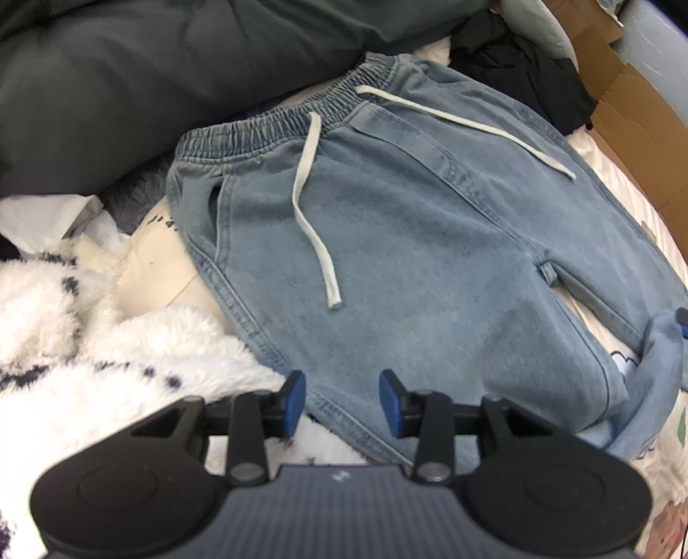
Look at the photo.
The 3D distance between the denim trousers at (387,241) and pixel (363,319) comes to 7.4 cm.
In this image, the depth of the denim trousers at (387,241) is roughly 27.4 cm.
The camera sees pixel (460,225) at a depth of 28.4 cm.
When pixel (152,367) and pixel (363,319) are compared by camera distance, the farther is pixel (363,319).
Pixel (474,342) is at a depth of 24.5 cm.
Seen from the camera, pixel (452,324) lies at a depth of 25.1 cm.
Pixel (236,253) is at a depth of 24.8 cm.
The range from the camera to pixel (270,352) is 22.0 cm.
